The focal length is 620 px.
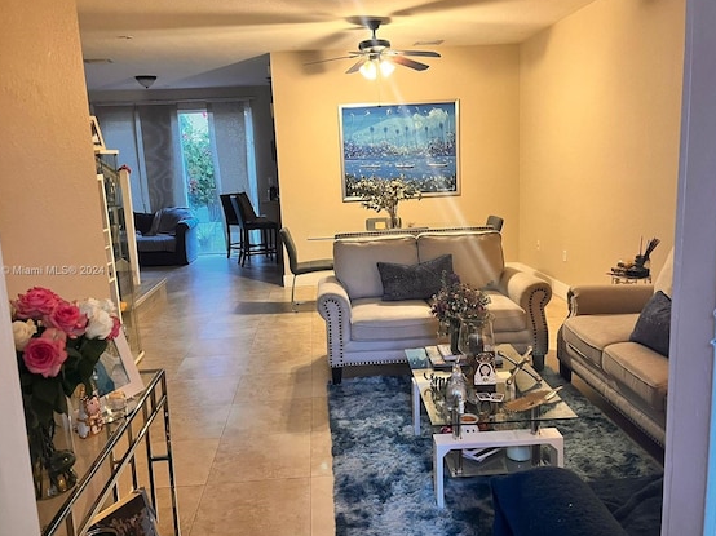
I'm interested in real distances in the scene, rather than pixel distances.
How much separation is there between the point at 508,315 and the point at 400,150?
354 centimetres

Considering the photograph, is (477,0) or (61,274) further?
(477,0)

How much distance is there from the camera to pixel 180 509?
2541mm

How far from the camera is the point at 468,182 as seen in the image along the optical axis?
7.13 meters

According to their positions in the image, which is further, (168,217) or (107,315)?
(168,217)

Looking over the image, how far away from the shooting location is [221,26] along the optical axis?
526 cm

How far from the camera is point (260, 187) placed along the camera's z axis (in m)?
9.95

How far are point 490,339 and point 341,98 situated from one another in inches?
177

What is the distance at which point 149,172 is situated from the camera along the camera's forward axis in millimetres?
9746

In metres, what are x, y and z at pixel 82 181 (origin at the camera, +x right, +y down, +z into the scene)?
(-0.98, -0.31, 2.18)

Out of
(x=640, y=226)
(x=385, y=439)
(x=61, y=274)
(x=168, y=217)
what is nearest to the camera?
(x=61, y=274)

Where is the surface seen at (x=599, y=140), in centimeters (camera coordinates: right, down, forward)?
(201, -107, 516)

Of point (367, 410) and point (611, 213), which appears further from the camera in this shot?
point (611, 213)

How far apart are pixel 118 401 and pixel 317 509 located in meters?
1.08

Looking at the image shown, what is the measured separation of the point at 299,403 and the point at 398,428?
70 cm

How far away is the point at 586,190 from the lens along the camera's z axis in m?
5.42

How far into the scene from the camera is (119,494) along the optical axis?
249 cm

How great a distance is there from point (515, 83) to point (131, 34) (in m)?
4.08

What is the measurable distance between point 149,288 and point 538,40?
483 cm

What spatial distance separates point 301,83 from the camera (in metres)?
6.78

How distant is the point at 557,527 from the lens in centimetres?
146

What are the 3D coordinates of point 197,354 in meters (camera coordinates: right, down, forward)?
(-1.23, 0.66, 4.69)

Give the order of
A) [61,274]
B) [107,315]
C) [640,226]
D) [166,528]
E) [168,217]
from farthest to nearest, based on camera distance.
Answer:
[168,217]
[640,226]
[166,528]
[61,274]
[107,315]
